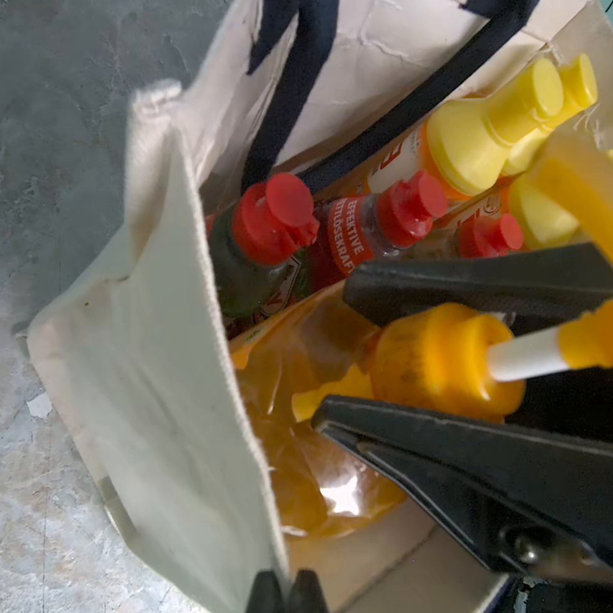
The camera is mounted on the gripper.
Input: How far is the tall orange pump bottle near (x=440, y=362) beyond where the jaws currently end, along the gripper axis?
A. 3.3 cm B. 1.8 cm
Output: A
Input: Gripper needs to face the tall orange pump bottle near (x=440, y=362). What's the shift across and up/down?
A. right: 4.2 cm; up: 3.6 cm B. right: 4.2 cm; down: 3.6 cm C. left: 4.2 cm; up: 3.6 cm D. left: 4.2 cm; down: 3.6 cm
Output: A
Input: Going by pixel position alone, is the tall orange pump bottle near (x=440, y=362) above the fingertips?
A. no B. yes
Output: B
